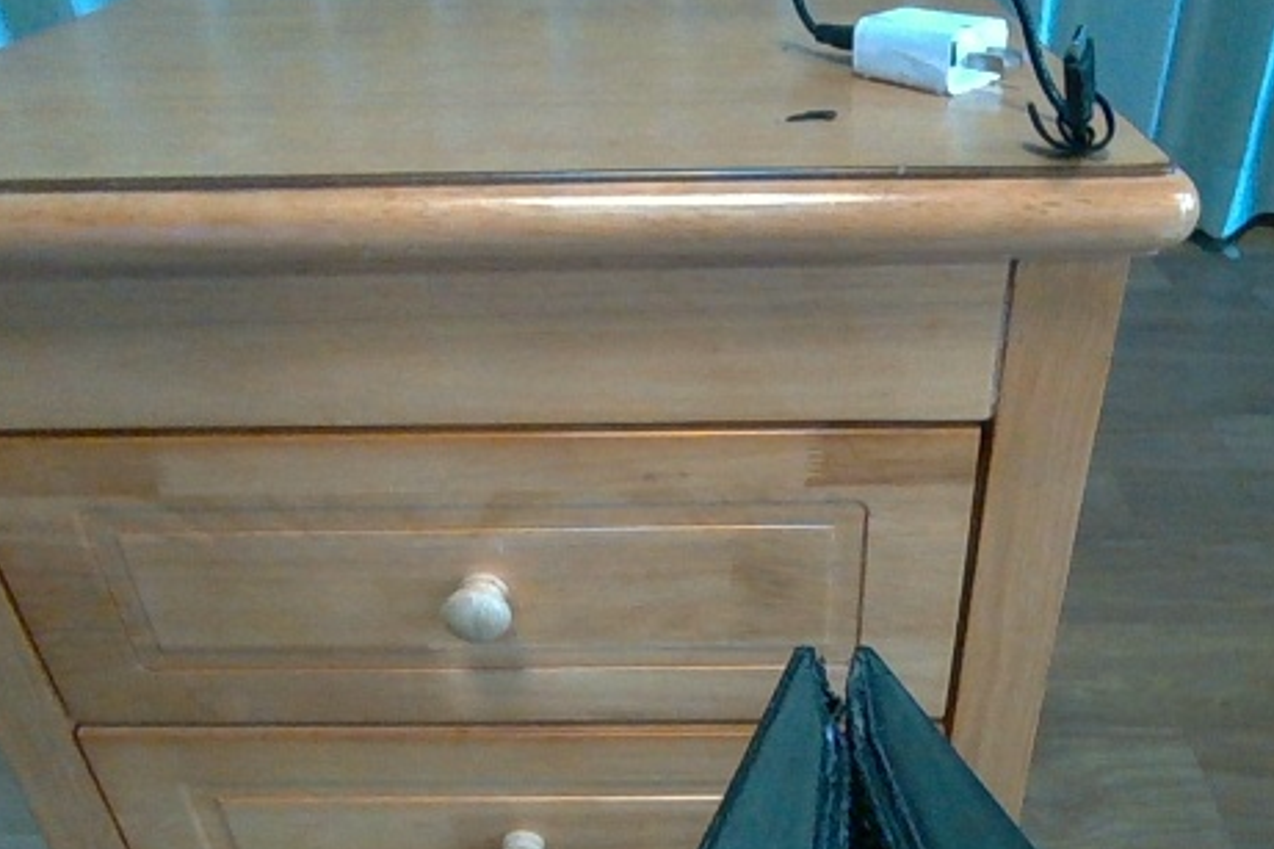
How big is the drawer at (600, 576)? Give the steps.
True span ≈ 36.7 cm
Endpoints: (10, 581), (964, 573)
Span in pixels = sqrt((964 - 10)^2 + (581 - 573)^2) = 954 px
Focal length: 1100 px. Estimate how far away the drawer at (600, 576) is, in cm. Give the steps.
Distance from the camera = focal length * true span / span in pixels = 1100 * 36.7 / 954 = 42.3 cm
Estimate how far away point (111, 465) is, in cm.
39.3
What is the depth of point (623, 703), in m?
0.454
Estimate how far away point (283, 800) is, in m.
0.487
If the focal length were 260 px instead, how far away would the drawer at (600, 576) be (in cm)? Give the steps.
Distance from the camera = focal length * true span / span in pixels = 260 * 36.7 / 954 = 10.0 cm
